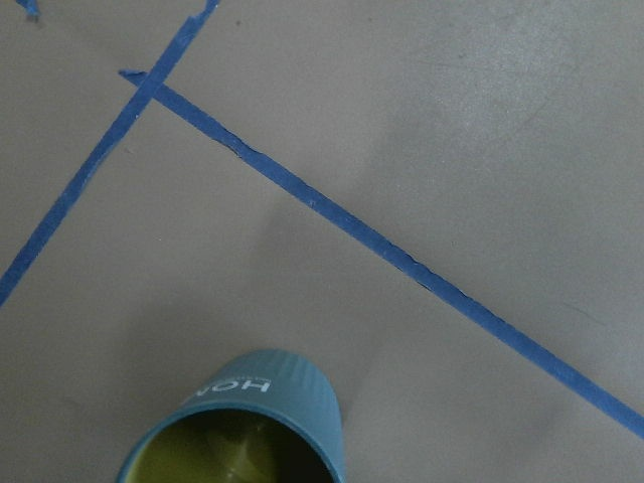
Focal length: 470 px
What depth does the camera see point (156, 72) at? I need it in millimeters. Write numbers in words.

Two hundred sixty-one millimetres

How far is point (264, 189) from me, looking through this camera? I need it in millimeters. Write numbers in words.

Two hundred fifty-eight millimetres

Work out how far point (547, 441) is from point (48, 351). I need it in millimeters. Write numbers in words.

Two hundred seventy-nine millimetres

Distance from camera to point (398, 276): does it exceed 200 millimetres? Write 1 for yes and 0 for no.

1

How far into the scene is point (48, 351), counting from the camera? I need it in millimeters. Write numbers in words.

Two hundred fifty-eight millimetres

